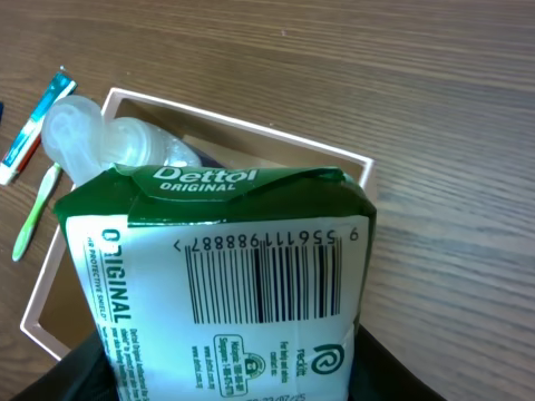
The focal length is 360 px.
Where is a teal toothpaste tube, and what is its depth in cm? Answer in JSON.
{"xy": [61, 87], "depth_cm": 41.9}
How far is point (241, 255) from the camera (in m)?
0.061
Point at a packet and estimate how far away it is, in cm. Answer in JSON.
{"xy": [220, 254], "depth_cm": 6.2}
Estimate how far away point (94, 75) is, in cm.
41.3
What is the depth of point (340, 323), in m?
0.065
